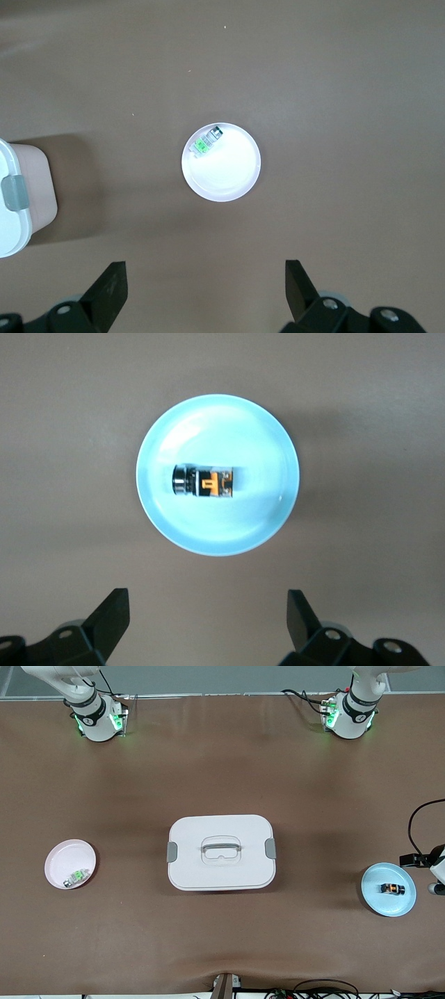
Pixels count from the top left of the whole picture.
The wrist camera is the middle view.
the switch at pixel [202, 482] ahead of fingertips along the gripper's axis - 13.3 centimeters
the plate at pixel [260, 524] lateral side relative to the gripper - right
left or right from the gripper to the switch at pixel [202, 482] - left
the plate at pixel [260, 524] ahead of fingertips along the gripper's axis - 17.0 centimeters
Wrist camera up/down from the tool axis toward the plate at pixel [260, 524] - up
